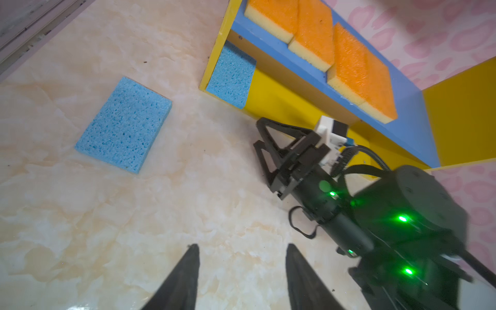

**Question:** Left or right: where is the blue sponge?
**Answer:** left

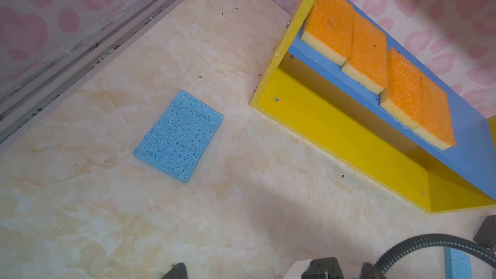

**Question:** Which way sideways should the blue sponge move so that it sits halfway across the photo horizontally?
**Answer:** right

